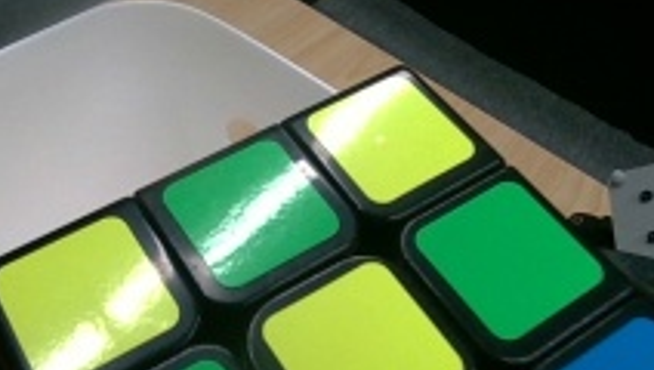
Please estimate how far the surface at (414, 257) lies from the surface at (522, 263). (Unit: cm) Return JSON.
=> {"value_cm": 1.2}
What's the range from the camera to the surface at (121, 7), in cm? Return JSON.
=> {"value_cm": 25.7}
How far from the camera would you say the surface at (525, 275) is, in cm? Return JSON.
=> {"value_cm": 7.5}
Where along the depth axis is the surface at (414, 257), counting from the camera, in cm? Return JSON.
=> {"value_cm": 7.5}
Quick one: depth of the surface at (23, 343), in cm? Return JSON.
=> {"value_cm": 6.5}
